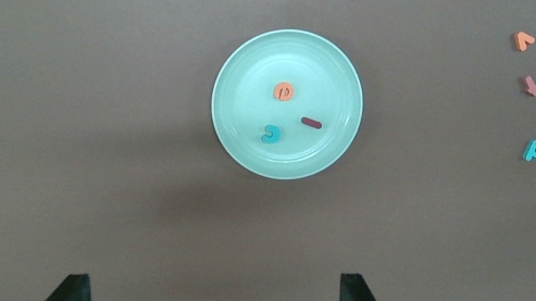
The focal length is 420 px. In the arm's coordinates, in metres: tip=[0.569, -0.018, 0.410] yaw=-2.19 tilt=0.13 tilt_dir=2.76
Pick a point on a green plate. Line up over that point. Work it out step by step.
Green plate: at (297, 58)
Where the gripper would land: (226, 107)
Offset right in the picture ≈ 0.095 m
Offset up in the picture ≈ 0.062 m
Picture right, in the arm's axes = (cos(yaw), sin(yaw)) = (cos(-2.19), sin(-2.19)) = (-0.580, -0.814)
Picture up, in the arm's axes = (-sin(yaw), cos(yaw)) = (0.814, -0.580)
Move = offset right * picture right + offset up * picture up = 0.095 * (-0.580, -0.814) + 0.062 * (0.814, -0.580) = (-0.005, -0.113) m
New position = tip + move = (0.569, -0.018) + (-0.005, -0.113) = (0.564, -0.131) m
Distance to move = sqrt((-0.005)^2 + (-0.113)^2) = 0.113 m
Lined up before the move (within 0.02 m)? 0.113 >= 0.02, so no
